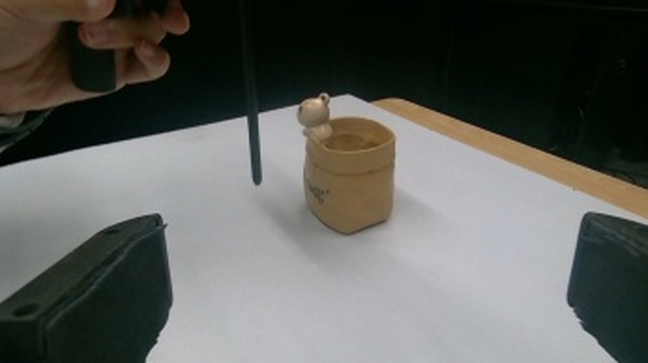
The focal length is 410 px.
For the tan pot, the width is 7 centimeters.
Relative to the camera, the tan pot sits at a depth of 31 centimeters.
